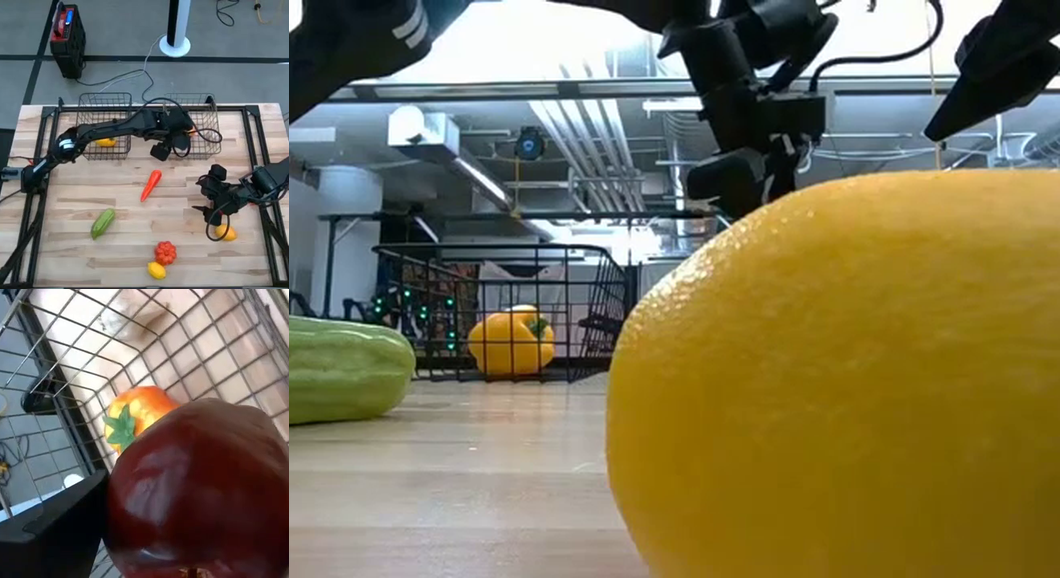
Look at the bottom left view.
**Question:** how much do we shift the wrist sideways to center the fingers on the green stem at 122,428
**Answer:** Left by 6.0 cm

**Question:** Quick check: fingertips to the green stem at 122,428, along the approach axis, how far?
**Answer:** 12.3 cm

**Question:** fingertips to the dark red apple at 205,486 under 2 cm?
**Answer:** Nope

